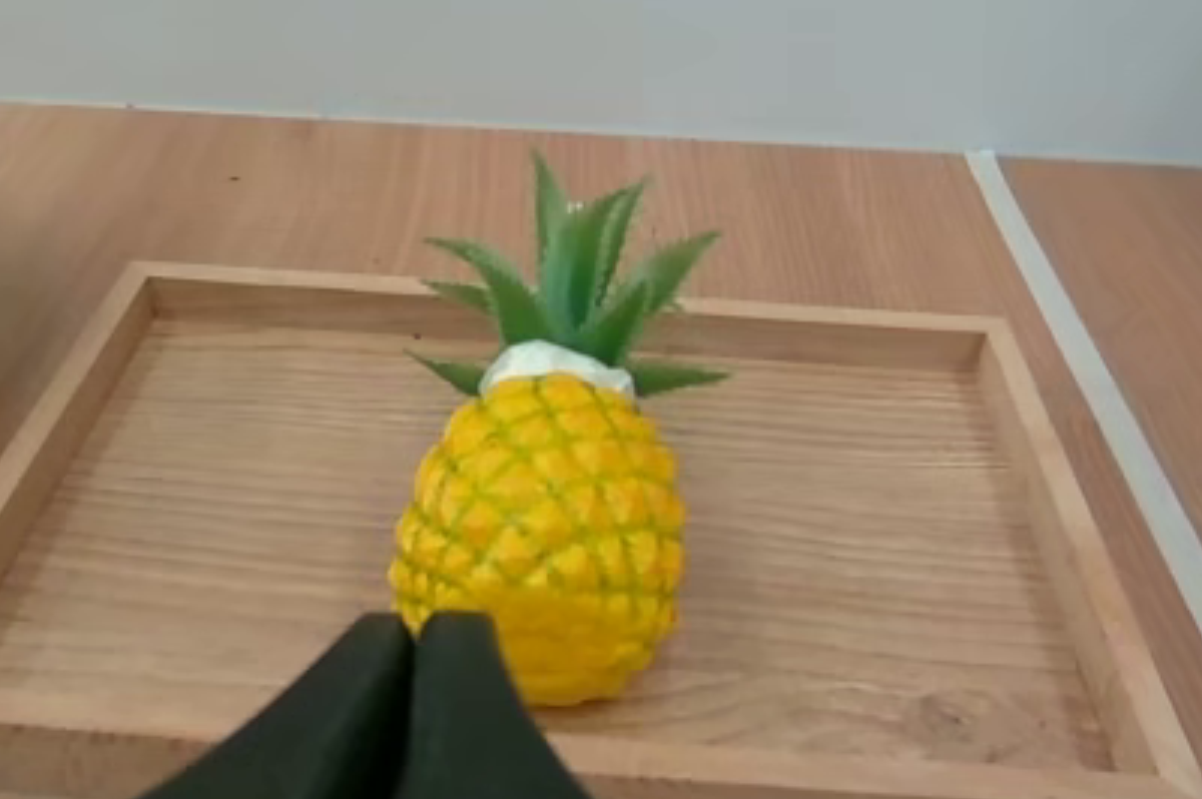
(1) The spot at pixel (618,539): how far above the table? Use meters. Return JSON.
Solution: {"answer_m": 0.058}
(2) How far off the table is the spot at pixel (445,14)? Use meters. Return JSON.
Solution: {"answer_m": 0.047}
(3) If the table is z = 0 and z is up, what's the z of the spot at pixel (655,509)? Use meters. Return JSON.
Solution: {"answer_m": 0.057}
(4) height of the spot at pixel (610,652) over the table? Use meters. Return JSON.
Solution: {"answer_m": 0.040}
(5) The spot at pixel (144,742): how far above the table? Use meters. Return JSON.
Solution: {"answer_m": 0.020}
